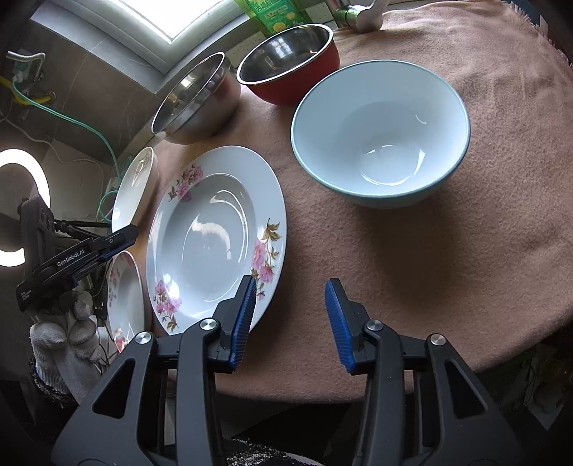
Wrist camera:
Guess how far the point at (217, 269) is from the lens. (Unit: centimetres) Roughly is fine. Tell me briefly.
The point at (217, 269) sits 20 centimetres from the camera.
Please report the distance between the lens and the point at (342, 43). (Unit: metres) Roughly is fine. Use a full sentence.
Looking through the camera, the point at (342, 43) is about 0.21 metres away.
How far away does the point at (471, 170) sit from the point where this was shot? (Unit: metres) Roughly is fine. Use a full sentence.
In this image, the depth of the point at (471, 170) is roughly 0.12 metres.
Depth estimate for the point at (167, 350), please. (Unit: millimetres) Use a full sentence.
From where the picture was taken, the point at (167, 350) is about 63 millimetres away.
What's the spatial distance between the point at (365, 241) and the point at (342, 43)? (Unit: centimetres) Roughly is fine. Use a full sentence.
The direct distance between the point at (365, 241) and the point at (342, 43) works out to 27 centimetres.
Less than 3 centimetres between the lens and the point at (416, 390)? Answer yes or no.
no
